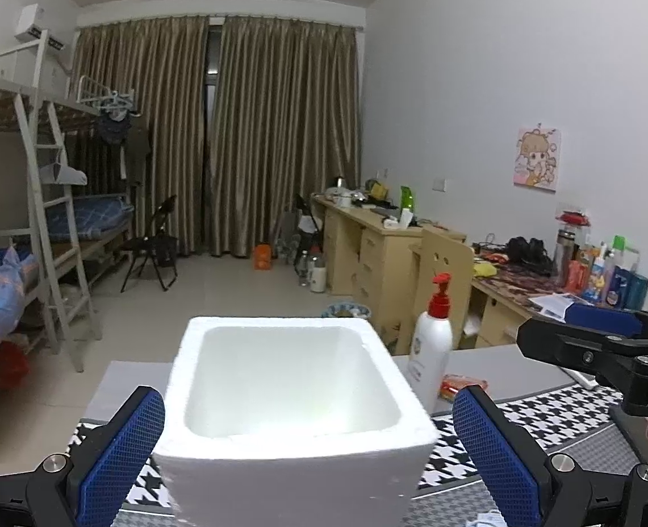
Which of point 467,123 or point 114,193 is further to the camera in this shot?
point 114,193

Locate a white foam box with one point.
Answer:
(300, 436)

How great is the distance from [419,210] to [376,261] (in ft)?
2.714

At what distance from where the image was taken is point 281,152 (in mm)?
3644

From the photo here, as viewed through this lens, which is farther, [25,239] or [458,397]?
[25,239]

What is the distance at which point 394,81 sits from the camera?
9.606 ft

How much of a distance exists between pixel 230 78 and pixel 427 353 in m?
3.714

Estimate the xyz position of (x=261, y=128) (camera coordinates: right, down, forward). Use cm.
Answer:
(-65.4, -145.6, 351.9)

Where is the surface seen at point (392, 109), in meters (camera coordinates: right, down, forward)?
(0.649, -1.442, 3.010)

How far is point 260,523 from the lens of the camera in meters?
0.183

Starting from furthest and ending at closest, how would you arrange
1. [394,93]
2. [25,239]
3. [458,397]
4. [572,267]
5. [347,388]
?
[394,93], [25,239], [572,267], [347,388], [458,397]

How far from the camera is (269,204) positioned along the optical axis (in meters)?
3.752

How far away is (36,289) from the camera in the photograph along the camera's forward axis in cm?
138.1

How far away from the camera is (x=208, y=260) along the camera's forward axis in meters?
3.574

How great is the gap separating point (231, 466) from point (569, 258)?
4.612ft

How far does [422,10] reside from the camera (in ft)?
7.556

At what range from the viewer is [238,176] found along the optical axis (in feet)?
11.634

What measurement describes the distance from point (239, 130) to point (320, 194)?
3.630 ft
